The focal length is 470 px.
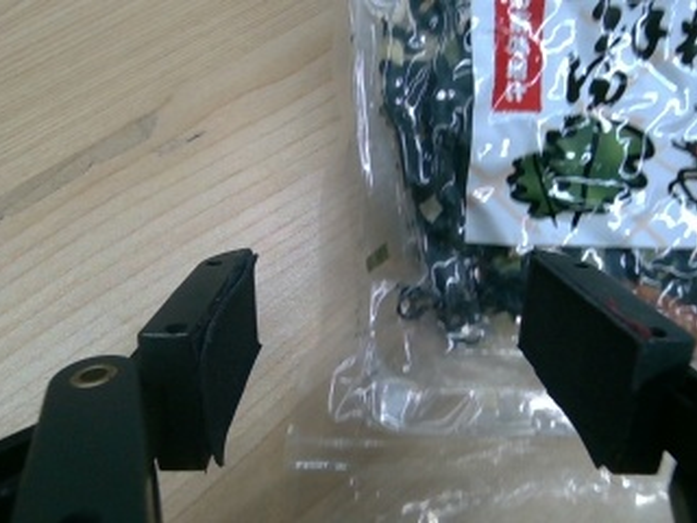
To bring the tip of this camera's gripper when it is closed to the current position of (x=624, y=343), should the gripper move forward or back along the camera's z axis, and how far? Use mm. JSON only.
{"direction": "back", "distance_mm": 44}

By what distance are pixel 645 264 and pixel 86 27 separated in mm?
212

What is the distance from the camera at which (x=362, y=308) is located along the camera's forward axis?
0.141 meters

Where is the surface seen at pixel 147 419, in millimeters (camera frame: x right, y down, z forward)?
(-27, 21, 62)

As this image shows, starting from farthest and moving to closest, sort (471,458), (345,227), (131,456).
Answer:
(345,227) > (471,458) > (131,456)

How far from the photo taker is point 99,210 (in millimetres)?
151

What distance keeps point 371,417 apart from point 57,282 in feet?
0.333

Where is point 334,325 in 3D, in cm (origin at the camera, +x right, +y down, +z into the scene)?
(-0.4, 1.9, 13.8)

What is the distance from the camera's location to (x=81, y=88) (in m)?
0.172

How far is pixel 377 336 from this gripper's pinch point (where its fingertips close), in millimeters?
28

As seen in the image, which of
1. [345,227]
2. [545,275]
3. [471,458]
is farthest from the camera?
[345,227]

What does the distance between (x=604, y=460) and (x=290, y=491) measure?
0.077 m

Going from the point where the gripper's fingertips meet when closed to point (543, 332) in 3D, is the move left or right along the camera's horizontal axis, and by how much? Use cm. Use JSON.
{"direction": "right", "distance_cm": 2.8}

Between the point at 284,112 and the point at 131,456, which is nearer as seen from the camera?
the point at 131,456

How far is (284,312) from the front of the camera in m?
0.139

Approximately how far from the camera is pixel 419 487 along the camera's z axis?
121 mm

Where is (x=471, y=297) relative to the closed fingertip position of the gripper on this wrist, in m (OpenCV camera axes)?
(0.026, 0.003, 0.020)

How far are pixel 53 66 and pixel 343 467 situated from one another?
176mm

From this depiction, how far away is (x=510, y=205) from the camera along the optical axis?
0.421 ft

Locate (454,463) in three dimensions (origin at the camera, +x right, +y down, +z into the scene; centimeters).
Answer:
(2.8, 5.3, 12.4)

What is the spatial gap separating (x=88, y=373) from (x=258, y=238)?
8.5cm

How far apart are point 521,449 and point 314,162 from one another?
108 millimetres

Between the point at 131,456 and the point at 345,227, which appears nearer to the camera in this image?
the point at 131,456

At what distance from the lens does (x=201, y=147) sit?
0.533 ft

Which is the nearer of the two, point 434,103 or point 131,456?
point 131,456

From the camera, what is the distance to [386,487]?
121mm

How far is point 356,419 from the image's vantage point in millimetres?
128
